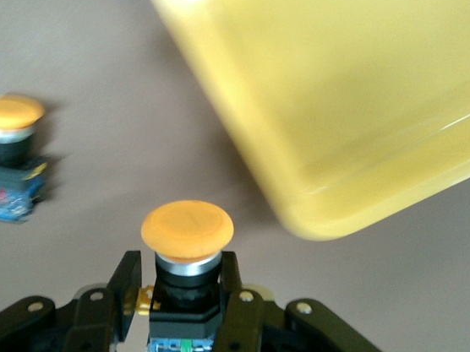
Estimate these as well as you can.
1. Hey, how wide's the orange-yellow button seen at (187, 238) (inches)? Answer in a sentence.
The physical width of the orange-yellow button seen at (187, 238) comes out to 1.6 inches.
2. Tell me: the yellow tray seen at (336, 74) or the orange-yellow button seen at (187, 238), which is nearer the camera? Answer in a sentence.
Looking at the yellow tray seen at (336, 74) and the orange-yellow button seen at (187, 238), what sits nearer the lens is the orange-yellow button.
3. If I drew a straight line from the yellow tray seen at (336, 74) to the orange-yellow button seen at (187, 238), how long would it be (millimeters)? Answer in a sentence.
The real-world distance between the yellow tray seen at (336, 74) and the orange-yellow button seen at (187, 238) is approximately 155 millimeters.
